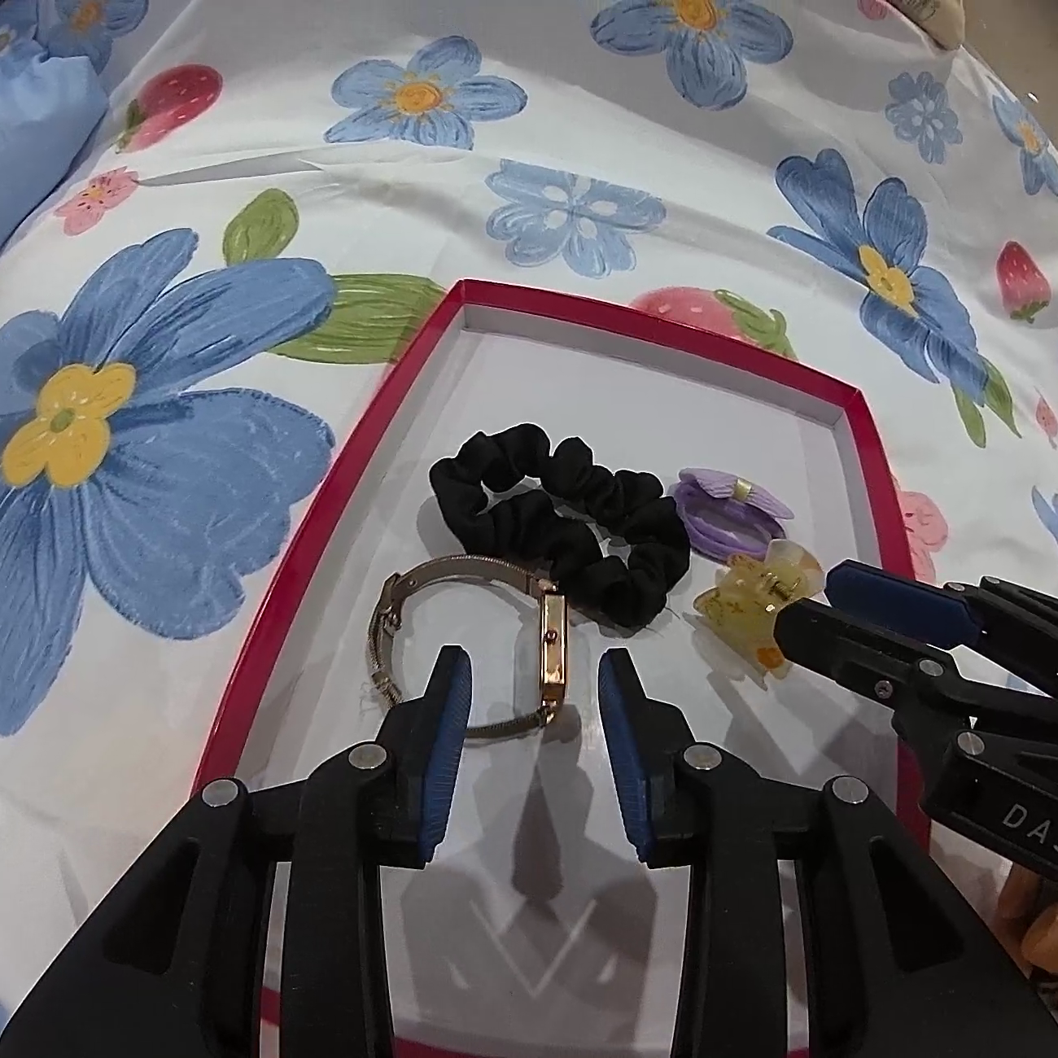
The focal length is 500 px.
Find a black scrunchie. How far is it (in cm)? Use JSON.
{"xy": [557, 513], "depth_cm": 16.3}
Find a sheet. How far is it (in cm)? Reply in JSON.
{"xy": [150, 488], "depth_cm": 14.8}
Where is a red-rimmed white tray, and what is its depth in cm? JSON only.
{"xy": [850, 399], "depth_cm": 21.6}
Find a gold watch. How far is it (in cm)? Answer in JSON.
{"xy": [553, 643], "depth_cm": 13.4}
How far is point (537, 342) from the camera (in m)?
0.230
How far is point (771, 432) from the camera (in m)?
0.221
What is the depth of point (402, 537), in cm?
16.4
